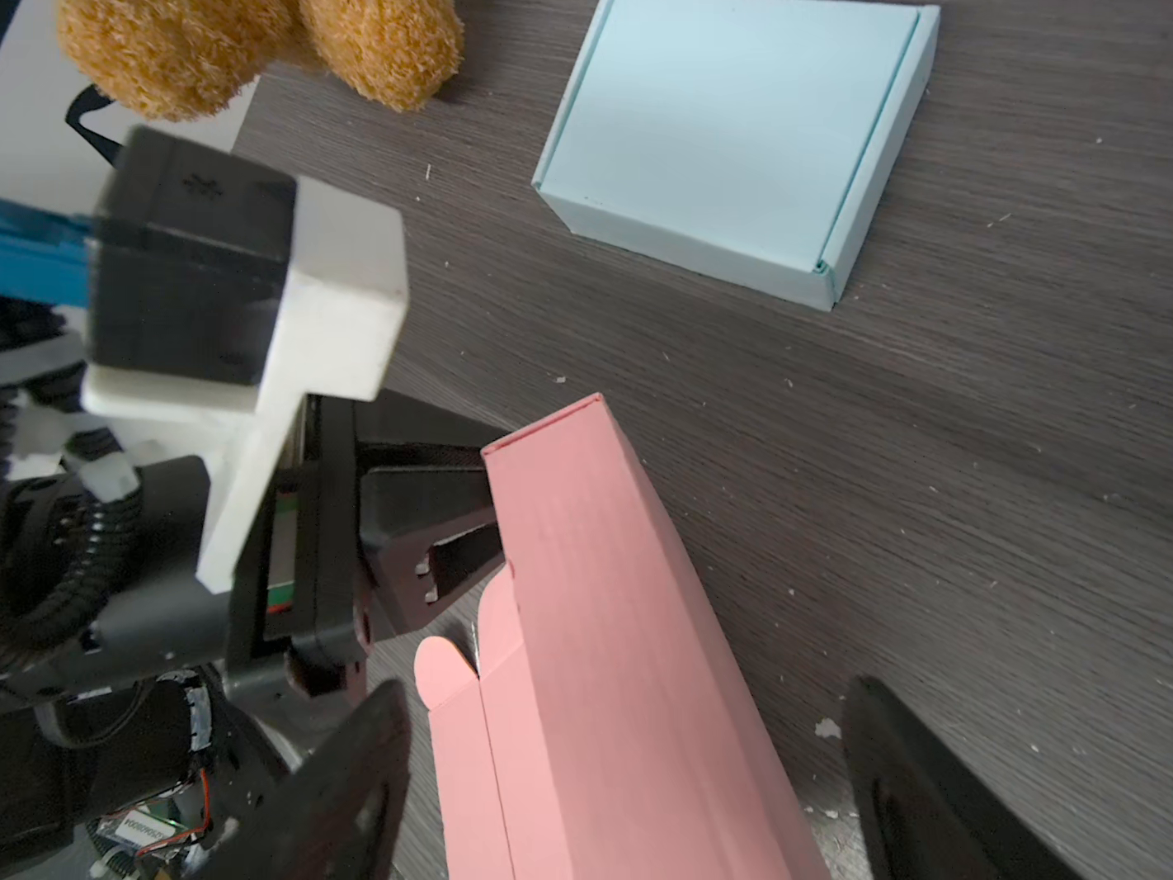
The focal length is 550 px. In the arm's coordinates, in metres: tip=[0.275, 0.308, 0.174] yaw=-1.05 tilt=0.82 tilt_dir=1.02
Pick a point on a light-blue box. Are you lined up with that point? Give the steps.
Light-blue box: at (735, 111)
Spot straight below the gripper: (693, 663)
Gap right in the image ≈ -0.003 m
Gap up in the image ≈ 0.187 m
Image right, in the arm's axes = (cos(yaw), sin(yaw)) = (cos(-1.05), sin(-1.05)) = (0.498, -0.867)
Image up, in the arm's axes = (-sin(yaw), cos(yaw)) = (0.867, 0.498)
Move = gap right × image right + gap up × image up = -0.003 × (0.498, -0.867) + 0.187 × (0.867, 0.498) = (0.161, 0.096) m
Goal = tip + move = (0.275, 0.308) + (0.161, 0.096) = (0.436, 0.404) m
Length of the move = √(0.161² + 0.096²) = 0.187 m
Lined up (within 0.02 m)? 0.187 ≥ 0.02, so no
